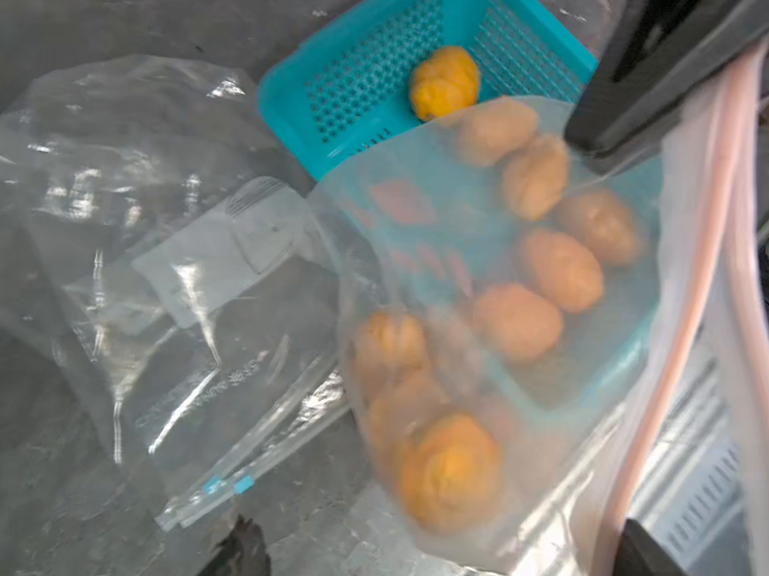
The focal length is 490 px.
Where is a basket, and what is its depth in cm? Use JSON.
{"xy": [334, 98], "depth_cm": 45.9}
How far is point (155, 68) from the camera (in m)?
0.432
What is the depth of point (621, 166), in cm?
11.3
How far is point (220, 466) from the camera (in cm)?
41.0
